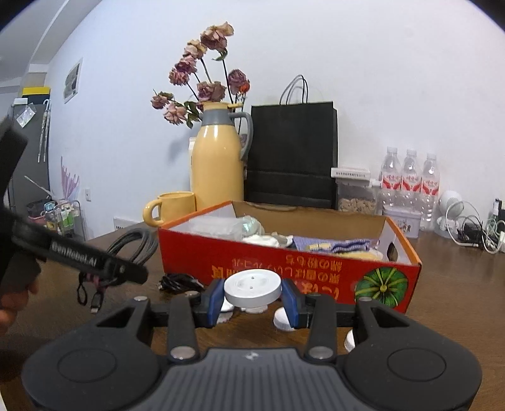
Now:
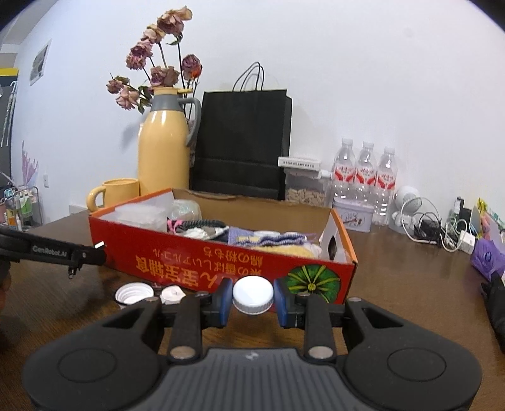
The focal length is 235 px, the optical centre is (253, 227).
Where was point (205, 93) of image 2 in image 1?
[253, 107]
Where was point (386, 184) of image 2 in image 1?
[431, 189]
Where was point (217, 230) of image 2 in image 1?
[287, 239]
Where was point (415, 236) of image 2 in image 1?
[459, 240]
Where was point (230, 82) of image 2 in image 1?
[275, 95]
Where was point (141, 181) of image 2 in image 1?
[196, 194]
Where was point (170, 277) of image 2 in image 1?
hidden
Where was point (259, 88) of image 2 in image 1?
[305, 100]
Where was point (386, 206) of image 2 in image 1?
[431, 212]
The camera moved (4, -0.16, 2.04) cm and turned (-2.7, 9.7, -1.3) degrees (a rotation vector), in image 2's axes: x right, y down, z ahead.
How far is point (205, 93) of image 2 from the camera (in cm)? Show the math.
Same point in image 1: (253, 107)
Lens distortion: too large to triangulate
Depth by eye ~ 58.7 cm
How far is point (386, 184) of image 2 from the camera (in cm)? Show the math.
Same point in image 1: (431, 189)
Lens distortion: too large to triangulate
Depth by eye ~ 55.2 cm
